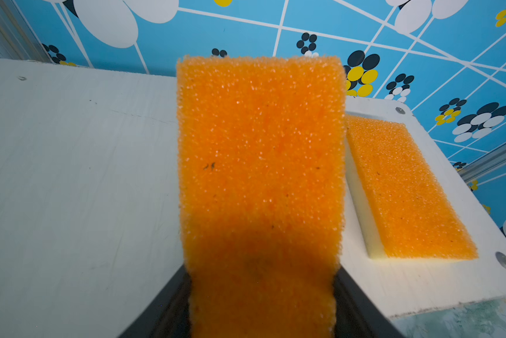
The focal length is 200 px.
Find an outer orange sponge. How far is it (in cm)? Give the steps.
Pixel: (262, 133)
Edge pixels: (180, 197), (342, 197)
Apparent size = 342 - 180 = 162 px
Physical size ≈ 6.5 cm
Distance from the camera = focal length * physical size / apparent size = 200 * 6.5 / 162 = 8.0 cm
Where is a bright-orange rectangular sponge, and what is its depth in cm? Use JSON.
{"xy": [420, 227], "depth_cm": 13.5}
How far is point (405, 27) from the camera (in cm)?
35.9
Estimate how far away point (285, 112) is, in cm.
7.8
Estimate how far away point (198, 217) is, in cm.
7.7
